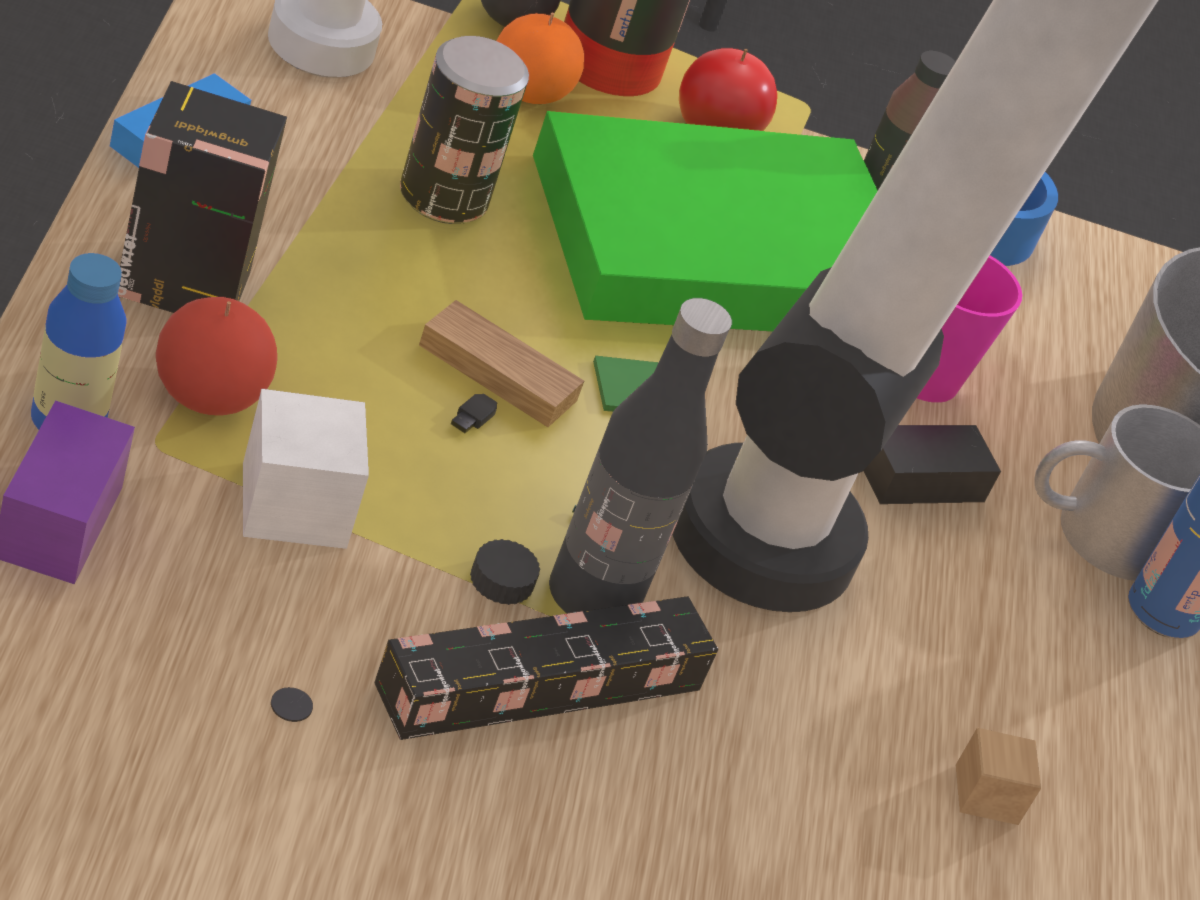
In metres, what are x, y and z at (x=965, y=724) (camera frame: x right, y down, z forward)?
(0.228, 0.171, 1.564)

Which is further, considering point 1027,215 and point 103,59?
point 103,59

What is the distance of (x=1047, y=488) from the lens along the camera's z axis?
1.701 meters

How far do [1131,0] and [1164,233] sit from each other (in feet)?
7.501

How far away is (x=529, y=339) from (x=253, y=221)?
230mm

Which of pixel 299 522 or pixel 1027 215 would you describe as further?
pixel 1027 215

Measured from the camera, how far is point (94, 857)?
1.314 meters

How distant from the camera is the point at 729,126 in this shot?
1.909m

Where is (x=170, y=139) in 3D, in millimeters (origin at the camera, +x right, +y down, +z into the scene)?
(-265, -192, 1547)

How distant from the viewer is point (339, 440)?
1.499m

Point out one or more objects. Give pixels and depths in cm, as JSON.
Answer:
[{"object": "coin", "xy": [291, 704], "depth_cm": 142.3}, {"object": "block", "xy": [501, 363], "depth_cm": 166.0}]

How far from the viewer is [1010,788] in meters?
1.490

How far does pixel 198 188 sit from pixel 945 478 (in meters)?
0.534

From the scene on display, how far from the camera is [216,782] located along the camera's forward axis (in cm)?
137.1

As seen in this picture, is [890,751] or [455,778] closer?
[455,778]

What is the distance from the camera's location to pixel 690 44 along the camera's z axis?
11.588ft

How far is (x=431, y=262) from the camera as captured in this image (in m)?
1.747

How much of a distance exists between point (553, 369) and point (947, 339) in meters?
0.283
